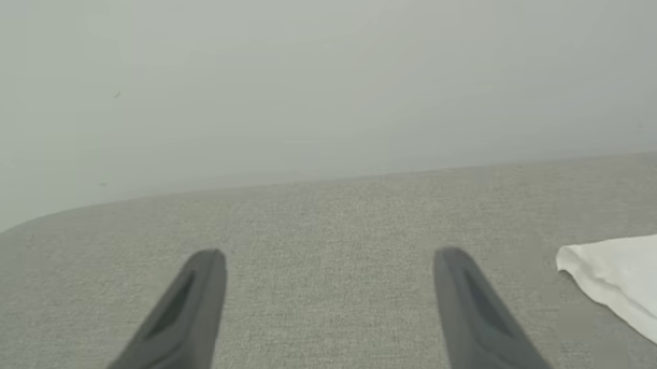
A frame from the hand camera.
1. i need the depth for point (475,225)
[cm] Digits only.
32.9
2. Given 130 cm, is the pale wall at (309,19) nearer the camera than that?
yes
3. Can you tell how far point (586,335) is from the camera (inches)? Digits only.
9.0
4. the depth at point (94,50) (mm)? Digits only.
597
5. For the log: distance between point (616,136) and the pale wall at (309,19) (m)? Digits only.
0.362
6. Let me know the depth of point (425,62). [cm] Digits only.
56.5
